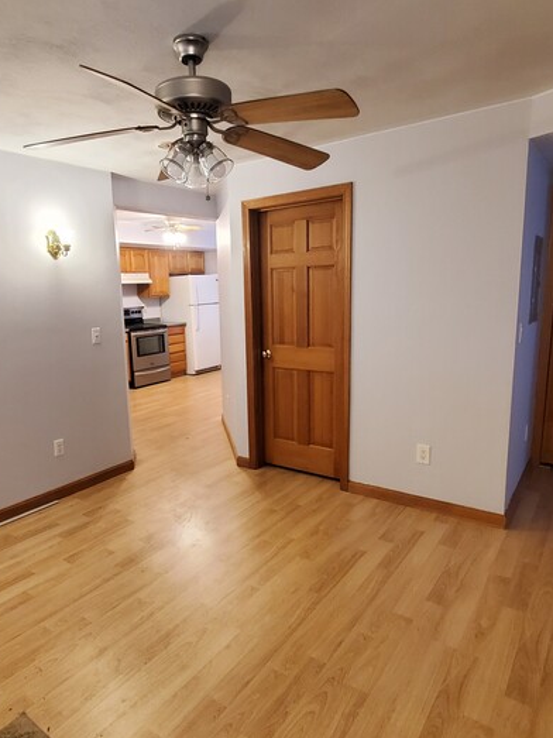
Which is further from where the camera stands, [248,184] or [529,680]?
[248,184]

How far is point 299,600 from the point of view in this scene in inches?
88.8

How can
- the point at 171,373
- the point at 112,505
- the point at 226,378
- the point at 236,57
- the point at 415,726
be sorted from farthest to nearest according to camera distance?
the point at 171,373, the point at 226,378, the point at 112,505, the point at 236,57, the point at 415,726

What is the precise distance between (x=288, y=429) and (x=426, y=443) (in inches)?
44.5

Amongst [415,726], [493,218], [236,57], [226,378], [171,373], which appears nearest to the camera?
[415,726]

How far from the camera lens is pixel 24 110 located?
92.9 inches

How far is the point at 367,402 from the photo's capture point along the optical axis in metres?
3.29

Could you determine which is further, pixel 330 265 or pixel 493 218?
pixel 330 265

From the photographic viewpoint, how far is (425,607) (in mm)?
2207

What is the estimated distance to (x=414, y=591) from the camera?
232cm

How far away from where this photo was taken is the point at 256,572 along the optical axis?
2.48 metres

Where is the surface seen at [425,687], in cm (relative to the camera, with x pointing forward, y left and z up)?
(176, -55, -121)

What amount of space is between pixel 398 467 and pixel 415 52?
2.33m

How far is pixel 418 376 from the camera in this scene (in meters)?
3.07

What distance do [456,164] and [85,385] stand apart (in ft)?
9.51

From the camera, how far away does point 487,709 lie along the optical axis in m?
1.67

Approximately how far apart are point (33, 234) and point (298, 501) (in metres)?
2.57

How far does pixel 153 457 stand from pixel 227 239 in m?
2.05

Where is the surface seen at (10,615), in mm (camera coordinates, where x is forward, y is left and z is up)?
(2151, 1273, -1182)

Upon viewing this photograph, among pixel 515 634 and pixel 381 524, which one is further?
pixel 381 524

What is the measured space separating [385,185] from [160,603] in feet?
8.93

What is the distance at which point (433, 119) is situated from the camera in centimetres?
281

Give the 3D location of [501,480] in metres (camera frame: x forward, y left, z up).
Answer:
(2.85, -1.33, -0.67)
